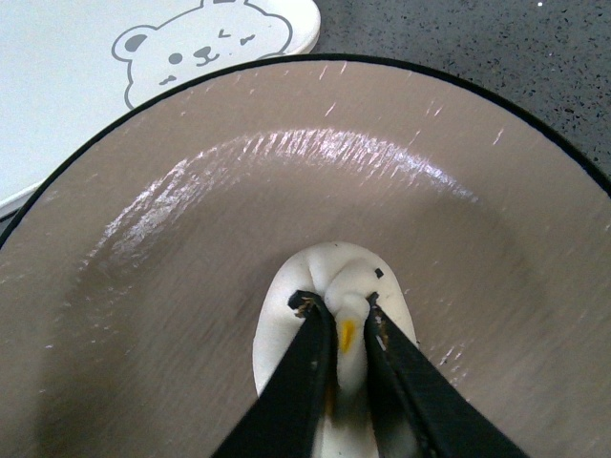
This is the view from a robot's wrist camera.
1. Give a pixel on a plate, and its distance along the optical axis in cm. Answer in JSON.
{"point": [192, 239], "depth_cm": 15.2}
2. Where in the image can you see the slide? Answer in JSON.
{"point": null}
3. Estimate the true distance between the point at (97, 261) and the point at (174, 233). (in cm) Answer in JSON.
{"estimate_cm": 3.0}
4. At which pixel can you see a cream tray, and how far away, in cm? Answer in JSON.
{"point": [57, 77], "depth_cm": 25.8}
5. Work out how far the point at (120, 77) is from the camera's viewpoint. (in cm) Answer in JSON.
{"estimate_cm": 24.7}
